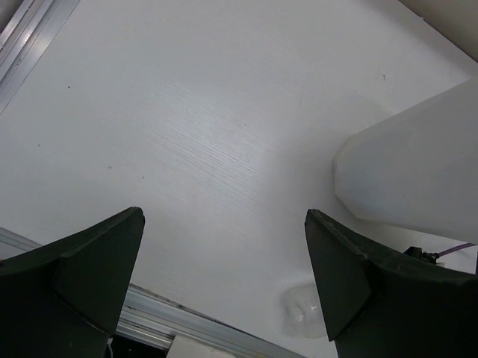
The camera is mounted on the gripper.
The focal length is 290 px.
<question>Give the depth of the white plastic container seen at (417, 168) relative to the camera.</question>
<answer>About 32.6 cm.</answer>
